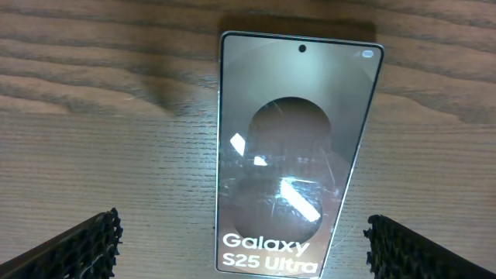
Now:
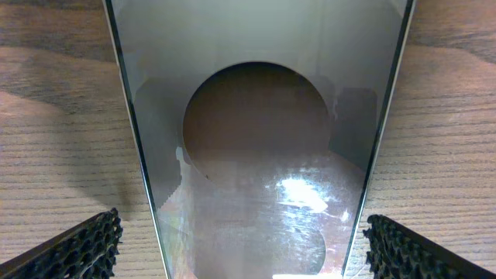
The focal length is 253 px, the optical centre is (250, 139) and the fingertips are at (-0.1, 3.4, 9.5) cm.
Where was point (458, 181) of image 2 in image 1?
[409, 177]
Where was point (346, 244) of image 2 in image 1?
[335, 211]
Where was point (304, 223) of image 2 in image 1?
[310, 195]
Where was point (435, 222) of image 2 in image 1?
[396, 205]
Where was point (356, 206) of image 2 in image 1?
[344, 186]
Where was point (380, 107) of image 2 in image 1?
[361, 127]
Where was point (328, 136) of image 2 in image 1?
[330, 142]
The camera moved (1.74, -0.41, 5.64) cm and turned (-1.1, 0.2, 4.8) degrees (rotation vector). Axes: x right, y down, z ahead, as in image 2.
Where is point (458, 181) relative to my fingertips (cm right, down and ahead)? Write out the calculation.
Match in image 1: (409, 177)
Lens distortion: small
Corrected for the turn = (409, 177) rotated by (1.1, -0.2, -4.8) degrees = (410, 159)
Disparity in x = 410 - 458 = -48 px
Pixels from centre = 410 - 250 = 160 px
Depth = (focal length * move right - pixels from centre * move ahead) / disparity = (253 * 1.74 - 160 * 5.64) / (-48) = (440.22 - 902.4) / (-48) = -462.18 / (-48) = 9.6 cm
Right of the camera = (x - centre x) * depth / focal length = (458 - 250) * 9.6 / 253 = 7.9 cm
Down from the camera = (y - centre y) * depth / focal length = (181 - 139) * 9.6 / 253 = 1.6 cm
From the fingertips = (right, down, depth) - fingertips = (7.9, 1.6, 9.6) - (-0.1, 3.4, 9.5) = (8.0, -1.8, 0.1) cm
Is that point where the fingertips would close? no
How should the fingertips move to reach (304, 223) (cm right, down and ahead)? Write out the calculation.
Match in image 1: (310, 195)
Lens distortion: small
Corrected for the turn = (310, 195) rotated by (1.1, -0.2, -4.8) degrees = (313, 185)
Disparity in y = 185 - 223 = -38 px
Pixels from centre = 185 - 139 = 46 px
Depth = (focal length * move down - pixels from centre * move ahead) / disparity = (253 * (-0.41) - 46 * 5.64) / (-38) = (-103.73 - 259.44) / (-38) = -363.17 / (-38) = 9.6 cm
Right of the camera = (x - centre x) * depth / focal length = (304 - 250) * 9.6 / 253 = 2.0 cm
Down from the camera = (y - centre y) * depth / focal length = (223 - 139) * 9.6 / 253 = 3.2 cm
From the fingertips = (right, down, depth) - fingertips = (2.0, 3.2, 9.6) - (-0.1, 3.4, 9.5) = (2.1, -0.2, 0.1) cm
Is that point where the fingertips would close? maybe
